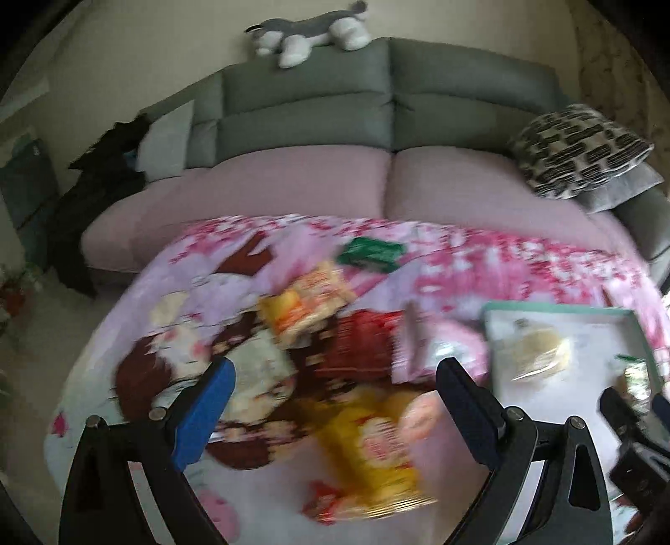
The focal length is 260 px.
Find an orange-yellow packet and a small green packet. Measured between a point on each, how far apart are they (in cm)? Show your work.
Orange-yellow packet: at (310, 305), depth ≈ 25.8 cm
Small green packet: at (371, 253), depth ≈ 31.0 cm
Difference across the image ≈ 9.2 cm
Depth difference = 31.0 - 25.8 = 5.2 cm
Distance = sqrt(difference across the image^2 + depth difference^2) = sqrt(9.2^2 + 5.2^2) = 10.6 cm
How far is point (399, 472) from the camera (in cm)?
13.1
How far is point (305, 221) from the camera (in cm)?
42.1
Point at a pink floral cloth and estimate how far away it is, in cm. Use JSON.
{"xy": [481, 260], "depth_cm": 30.7}
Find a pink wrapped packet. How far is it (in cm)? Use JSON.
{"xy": [423, 348], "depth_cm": 16.4}
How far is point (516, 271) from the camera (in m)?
0.285
